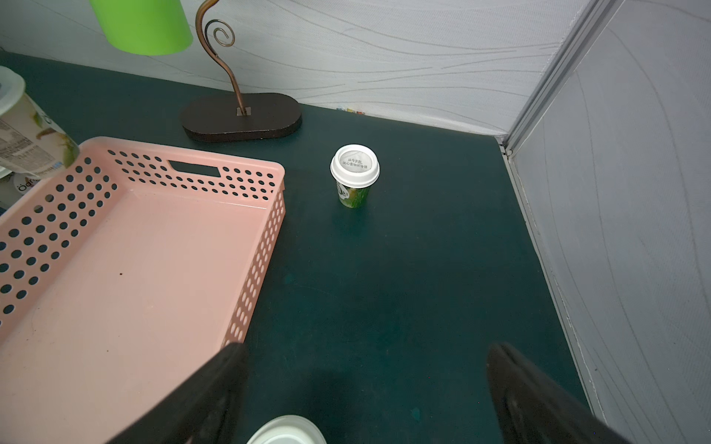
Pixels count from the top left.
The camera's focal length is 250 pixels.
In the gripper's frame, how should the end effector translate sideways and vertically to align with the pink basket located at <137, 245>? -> 30.6 centimetres to the left, 9.4 centimetres down.
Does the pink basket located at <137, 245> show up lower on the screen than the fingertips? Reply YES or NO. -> NO.
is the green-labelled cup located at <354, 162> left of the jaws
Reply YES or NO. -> YES
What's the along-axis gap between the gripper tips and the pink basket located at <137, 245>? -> About 21.8 centimetres.
